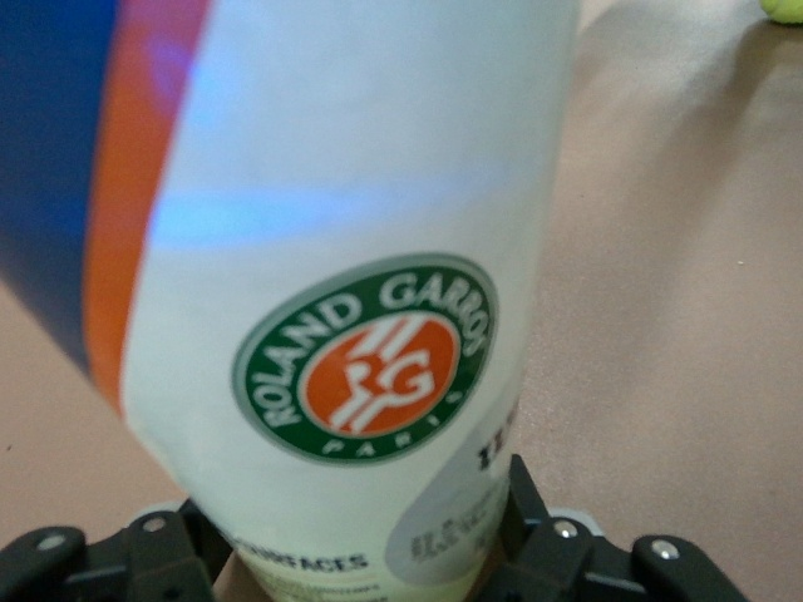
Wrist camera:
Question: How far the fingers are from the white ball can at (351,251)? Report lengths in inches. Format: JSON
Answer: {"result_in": 5.0}

